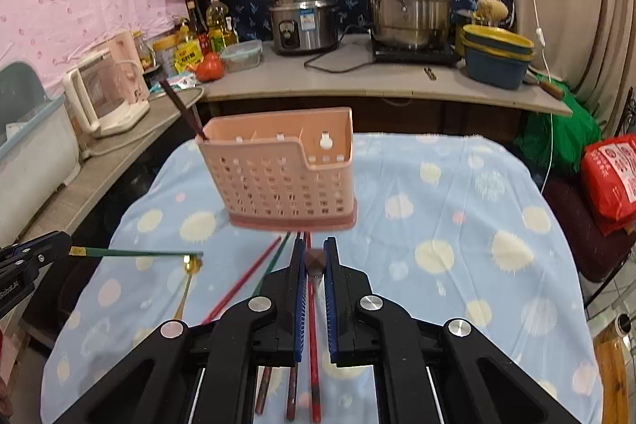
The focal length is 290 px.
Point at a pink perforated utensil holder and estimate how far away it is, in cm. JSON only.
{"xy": [280, 169], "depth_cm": 32.4}
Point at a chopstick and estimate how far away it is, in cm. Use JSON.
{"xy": [231, 293], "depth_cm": 31.6}
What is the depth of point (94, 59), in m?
0.49
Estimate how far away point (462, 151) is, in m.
0.45
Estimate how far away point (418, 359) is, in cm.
5.2
